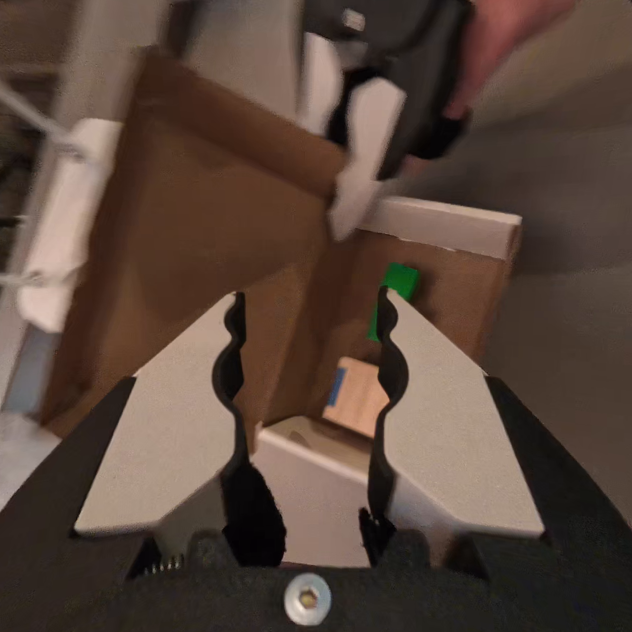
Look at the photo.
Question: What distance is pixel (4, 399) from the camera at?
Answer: approximately 41.5 cm

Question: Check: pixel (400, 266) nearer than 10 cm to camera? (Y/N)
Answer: N

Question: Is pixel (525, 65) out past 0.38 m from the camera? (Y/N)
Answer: N

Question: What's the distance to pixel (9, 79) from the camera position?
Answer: approximately 195.6 cm

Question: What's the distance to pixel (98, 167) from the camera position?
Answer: approximately 39.6 cm

